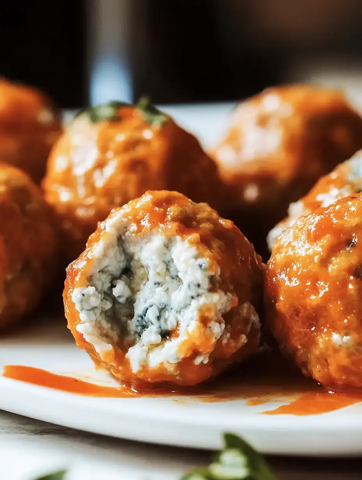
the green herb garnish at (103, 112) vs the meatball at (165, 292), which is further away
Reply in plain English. Measured from the camera, the farther of the green herb garnish at (103, 112) and the meatball at (165, 292) is the green herb garnish.
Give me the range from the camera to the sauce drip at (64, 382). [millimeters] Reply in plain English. The sauce drip at (64, 382) is at a depth of 179mm.
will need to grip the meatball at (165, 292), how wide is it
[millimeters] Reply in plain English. The physical width of the meatball at (165, 292) comes out to 38mm.
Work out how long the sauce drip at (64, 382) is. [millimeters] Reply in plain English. End to end, the sauce drip at (64, 382) spans about 26mm.
